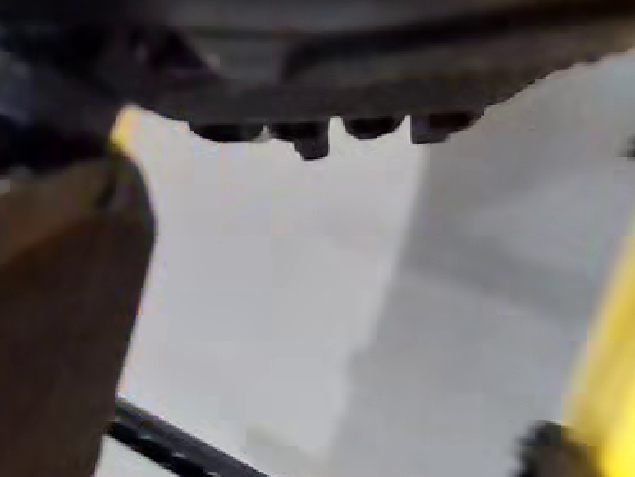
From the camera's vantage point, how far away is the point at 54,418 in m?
0.067

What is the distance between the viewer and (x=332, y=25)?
0.053 m

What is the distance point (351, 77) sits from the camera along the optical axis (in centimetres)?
6.3

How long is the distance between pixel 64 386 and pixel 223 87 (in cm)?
4.6

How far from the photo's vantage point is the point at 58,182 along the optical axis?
0.183 feet

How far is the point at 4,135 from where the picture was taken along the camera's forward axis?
0.058 meters

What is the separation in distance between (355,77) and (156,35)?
2.4 cm

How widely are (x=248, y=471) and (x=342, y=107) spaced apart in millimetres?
666

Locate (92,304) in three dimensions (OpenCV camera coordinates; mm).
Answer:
(-31, 9, 68)

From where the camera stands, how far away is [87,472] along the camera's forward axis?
8.1 cm

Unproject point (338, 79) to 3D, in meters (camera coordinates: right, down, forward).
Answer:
(0.003, -0.020, 0.063)

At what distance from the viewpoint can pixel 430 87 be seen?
0.222ft

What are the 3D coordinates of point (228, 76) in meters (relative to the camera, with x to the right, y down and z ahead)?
(-0.011, -0.020, 0.062)

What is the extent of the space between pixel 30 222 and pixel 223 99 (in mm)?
29

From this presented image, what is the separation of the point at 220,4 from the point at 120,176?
1.10 inches

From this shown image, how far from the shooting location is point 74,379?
6.9 centimetres

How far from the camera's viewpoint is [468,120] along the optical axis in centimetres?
9.1

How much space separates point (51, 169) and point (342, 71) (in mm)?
36
